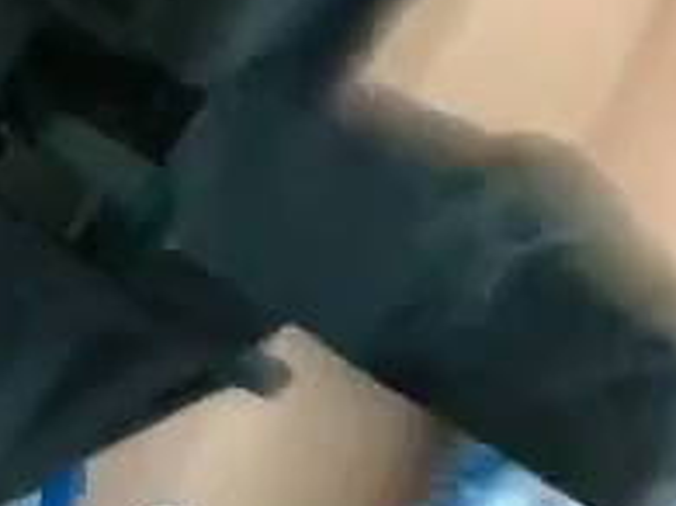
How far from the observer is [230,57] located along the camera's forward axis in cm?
14.4

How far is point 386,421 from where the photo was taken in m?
0.27

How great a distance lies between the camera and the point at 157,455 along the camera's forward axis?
241 mm

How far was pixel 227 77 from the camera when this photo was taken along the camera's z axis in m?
0.14

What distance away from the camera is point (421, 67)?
317mm

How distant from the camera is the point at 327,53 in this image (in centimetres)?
15.6

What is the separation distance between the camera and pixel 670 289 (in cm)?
33.1

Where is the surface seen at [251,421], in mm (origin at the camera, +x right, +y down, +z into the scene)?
(-20, 39, 254)

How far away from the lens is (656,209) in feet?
1.12

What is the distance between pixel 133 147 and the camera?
14.6 centimetres
